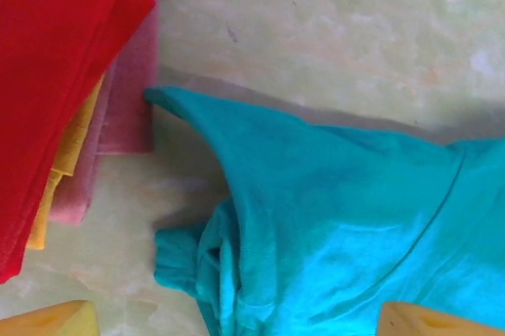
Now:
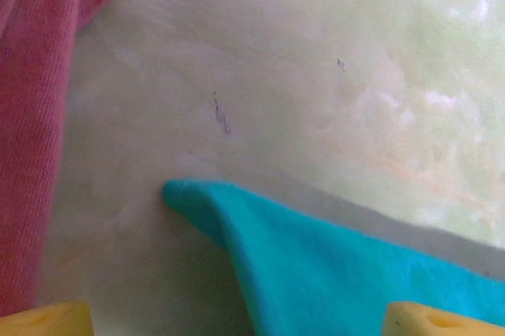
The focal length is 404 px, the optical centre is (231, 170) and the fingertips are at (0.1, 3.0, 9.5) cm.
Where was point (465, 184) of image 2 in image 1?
[388, 66]
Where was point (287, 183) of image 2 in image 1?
[272, 67]
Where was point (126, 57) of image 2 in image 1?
[182, 9]
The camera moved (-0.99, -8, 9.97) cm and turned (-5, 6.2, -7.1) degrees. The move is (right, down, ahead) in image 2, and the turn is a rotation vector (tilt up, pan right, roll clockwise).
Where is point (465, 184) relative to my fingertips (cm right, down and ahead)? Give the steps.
Same point in image 1: (388, 66)
Lens distortion: small
Corrected for the turn = (388, 66) rotated by (5, -6.2, 7.1) degrees = (356, 50)
Shift in y = 50 - 184 = -134 px
Pixels from centre = 50 - 170 = -120 px
Depth = (focal length · move down - pixels from centre · move ahead) / shift = (404 · (-8) - (-120) · 9.97) / (-134) = (-3232 - (-1196.4)) / (-134) = -2035.6 / (-134) = 15.2 cm
Right of the camera = (x - centre x) · depth / focal length = (465 - 231) · 15.2 / 404 = 8.8 cm
Down from the camera = (y - centre y) · depth / focal length = (184 - 170) · 15.2 / 404 = 0.5 cm
Offset = (right, down, depth) - fingertips = (8.8, 0.5, 15.2) - (0.1, 3.0, 9.5) = (8.7, -2.5, 5.7) cm
Between the fingers? no
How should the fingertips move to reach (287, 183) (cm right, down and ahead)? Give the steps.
Same point in image 1: (272, 67)
Lens distortion: small
Corrected for the turn = (272, 67) rotated by (5, -6.2, 7.1) degrees = (244, 33)
Shift in y = 33 - 183 = -150 px
Pixels from centre = 33 - 170 = -137 px
Depth = (focal length · move down - pixels from centre · move ahead) / shift = (404 · (-8) - (-137) · 9.97) / (-150) = (-3232 - (-1365.89)) / (-150) = -1866.11 / (-150) = 12.4 cm
Right of the camera = (x - centre x) · depth / focal length = (287 - 231) · 12.4 / 404 = 1.7 cm
Down from the camera = (y - centre y) · depth / focal length = (183 - 170) · 12.4 / 404 = 0.4 cm
Offset = (right, down, depth) - fingertips = (1.7, 0.4, 12.4) - (0.1, 3.0, 9.5) = (1.6, -2.6, 2.9) cm
Between the fingers? no
